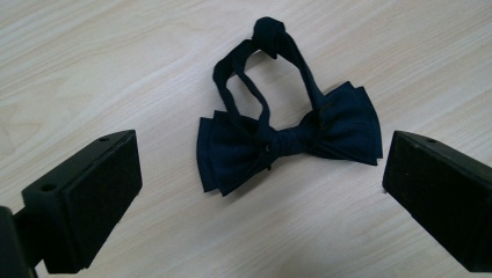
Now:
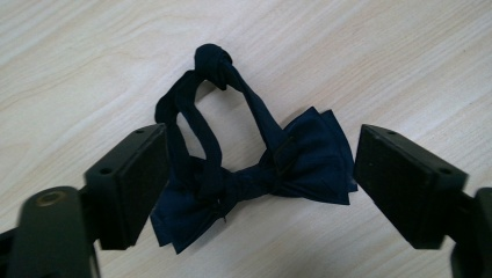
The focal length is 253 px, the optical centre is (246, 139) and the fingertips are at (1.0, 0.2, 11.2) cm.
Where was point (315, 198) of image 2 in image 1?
[348, 157]
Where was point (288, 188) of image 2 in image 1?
[325, 146]
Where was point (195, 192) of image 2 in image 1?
[243, 144]
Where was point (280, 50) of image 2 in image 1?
[321, 33]
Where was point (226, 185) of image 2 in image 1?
[272, 140]
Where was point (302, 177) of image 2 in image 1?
[336, 140]
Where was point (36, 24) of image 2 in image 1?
out of view
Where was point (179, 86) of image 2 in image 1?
[236, 52]
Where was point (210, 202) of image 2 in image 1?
[256, 152]
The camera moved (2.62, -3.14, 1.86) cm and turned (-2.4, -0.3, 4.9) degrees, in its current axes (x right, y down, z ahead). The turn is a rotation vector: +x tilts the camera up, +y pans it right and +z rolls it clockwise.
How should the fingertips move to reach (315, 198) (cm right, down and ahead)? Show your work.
Same point in image 1: (348, 157)
Lens distortion: small
With the camera's turn undone = (348, 157) rotated by (2.4, 0.3, -4.9) degrees = (350, 138)
Parallax in y = 138 - 198 = -60 px
Pixels from centre = 138 - 139 = -1 px
Depth = (focal length · move down - pixels from centre · move ahead) / parallax = (253 · (-3.14) - (-1) · 1.86) / (-60) = (-794.42 - (-1.86)) / (-60) = -792.56 / (-60) = 13.2 cm
Right of the camera = (x - centre x) · depth / focal length = (315 - 246) · 13.2 / 253 = 3.6 cm
Down from the camera = (y - centre y) · depth / focal length = (198 - 139) · 13.2 / 253 = 3.1 cm
Offset = (right, down, depth) - fingertips = (3.6, 3.1, 13.2) - (1.0, 0.2, 11.2) = (2.6, 2.9, 2.0) cm
Would closing now pinch that exact spot? no
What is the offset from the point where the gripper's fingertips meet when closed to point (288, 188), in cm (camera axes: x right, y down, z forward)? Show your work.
Same point in image 1: (325, 146)
Lens distortion: small
With the camera's turn undone = (325, 146) rotated by (2.4, 0.3, -4.9) degrees = (326, 129)
Parallax in y = 129 - 188 = -59 px
Pixels from centre = 129 - 139 = -10 px
Depth = (focal length · move down - pixels from centre · move ahead) / parallax = (253 · (-3.14) - (-10) · 1.86) / (-59) = (-794.42 - (-18.6)) / (-59) = -775.82 / (-59) = 13.1 cm
Right of the camera = (x - centre x) · depth / focal length = (288 - 246) · 13.1 / 253 = 2.2 cm
Down from the camera = (y - centre y) · depth / focal length = (188 - 139) · 13.1 / 253 = 2.5 cm
Offset = (right, down, depth) - fingertips = (2.2, 2.5, 13.1) - (1.0, 0.2, 11.2) = (1.2, 2.3, 1.9) cm
Would closing now pinch that exact spot? no
